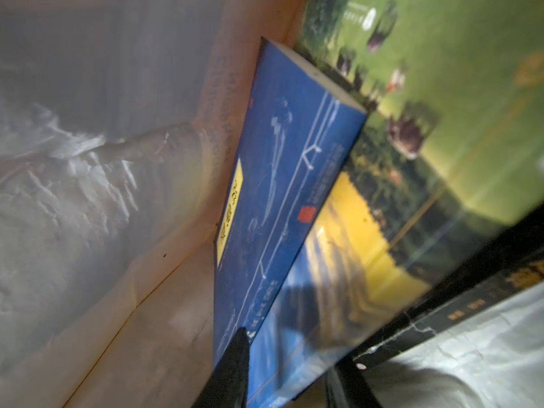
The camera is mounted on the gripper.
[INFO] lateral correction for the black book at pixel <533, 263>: right
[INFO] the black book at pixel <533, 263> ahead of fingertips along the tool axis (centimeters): 1.1
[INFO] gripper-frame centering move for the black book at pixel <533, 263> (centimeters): 9.7 to the right / 2.9 up
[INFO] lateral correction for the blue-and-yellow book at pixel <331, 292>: right
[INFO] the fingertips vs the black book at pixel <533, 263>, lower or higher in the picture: lower
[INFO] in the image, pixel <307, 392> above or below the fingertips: below
